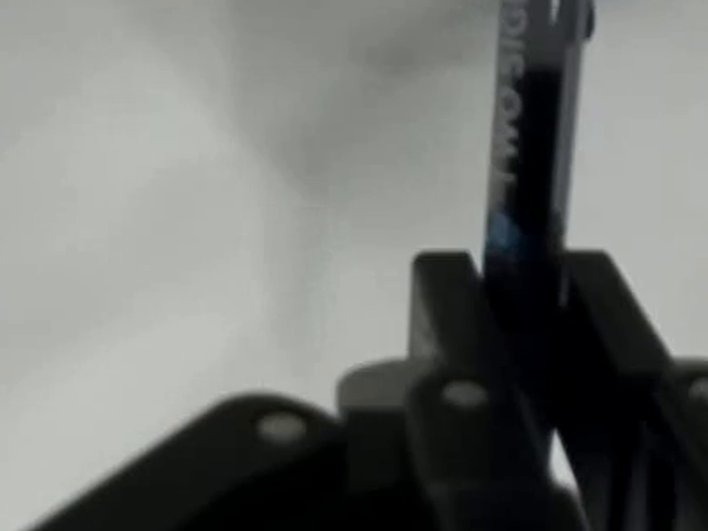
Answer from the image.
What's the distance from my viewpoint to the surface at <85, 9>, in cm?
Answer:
About 23.8 cm.
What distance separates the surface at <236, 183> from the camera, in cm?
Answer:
About 25.0 cm.
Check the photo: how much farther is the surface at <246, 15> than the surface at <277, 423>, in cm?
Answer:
About 11.7 cm.
